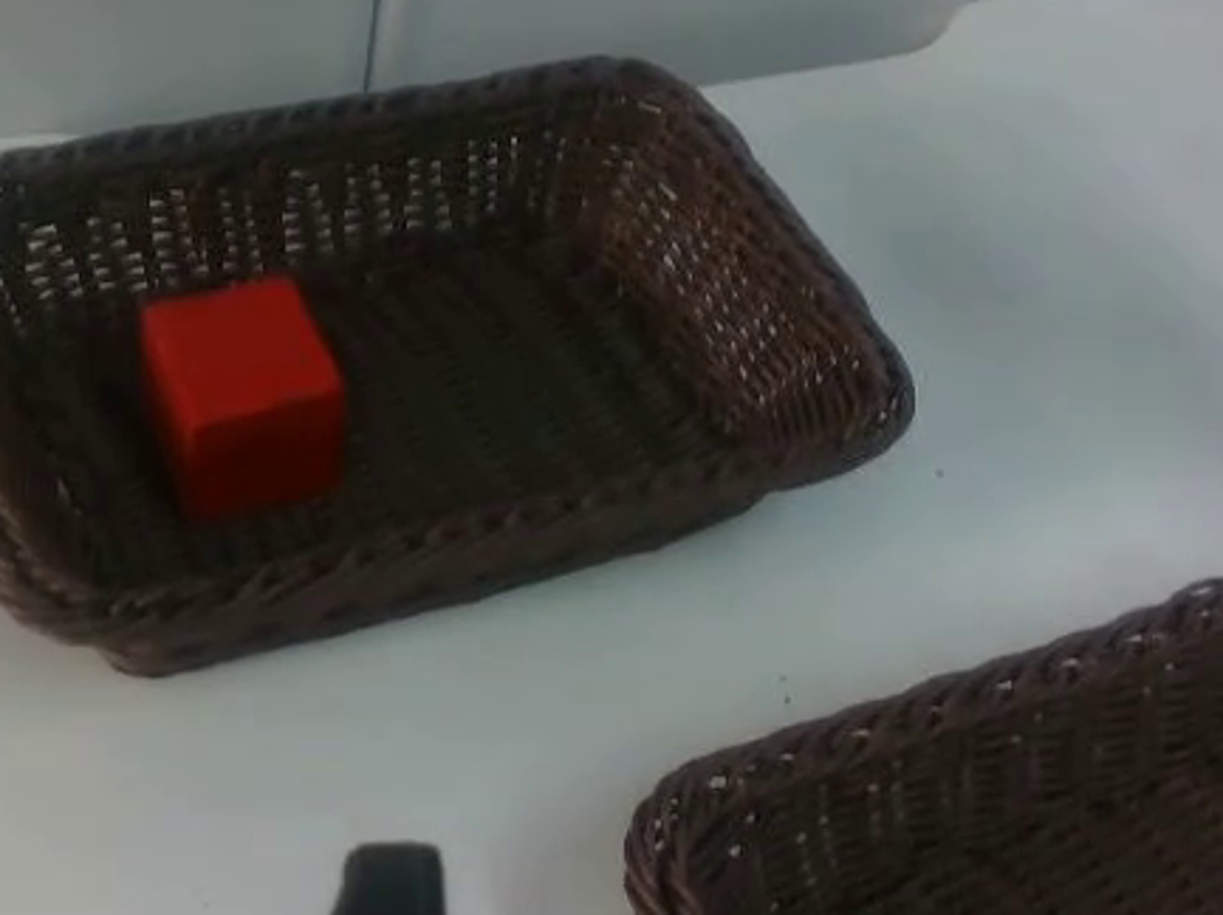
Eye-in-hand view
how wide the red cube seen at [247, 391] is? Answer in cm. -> Just about 5.6 cm.
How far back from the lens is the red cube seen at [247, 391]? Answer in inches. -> Roughly 20.1 in from the viewpoint.
